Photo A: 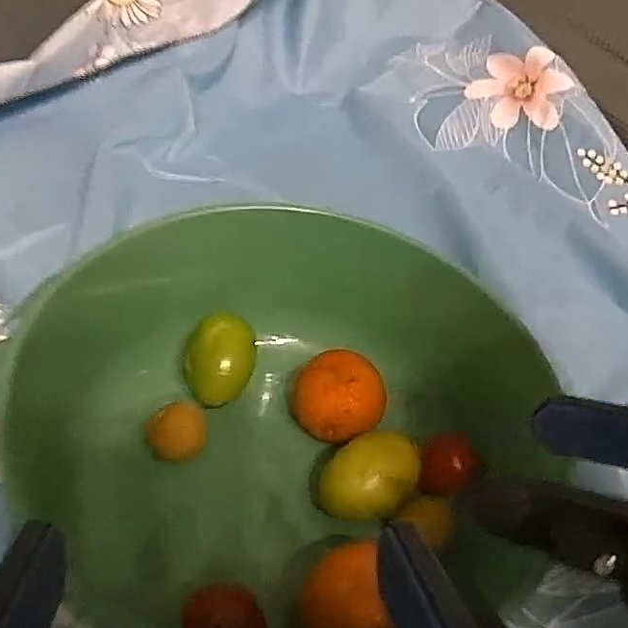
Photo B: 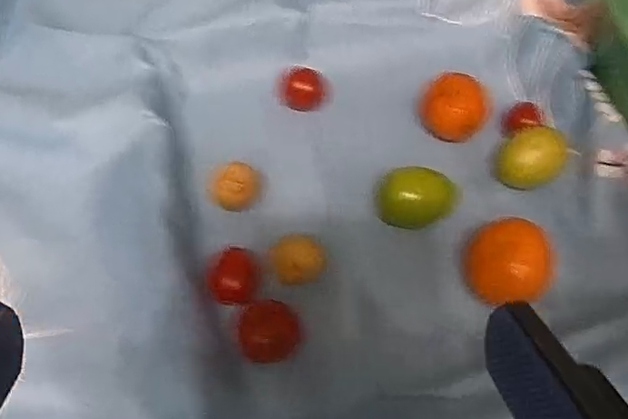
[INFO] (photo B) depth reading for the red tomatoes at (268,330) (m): 0.240
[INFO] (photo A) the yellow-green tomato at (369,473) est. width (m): 0.041
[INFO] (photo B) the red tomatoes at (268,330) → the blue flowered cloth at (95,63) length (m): 0.203
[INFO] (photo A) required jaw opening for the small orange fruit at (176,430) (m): 0.027
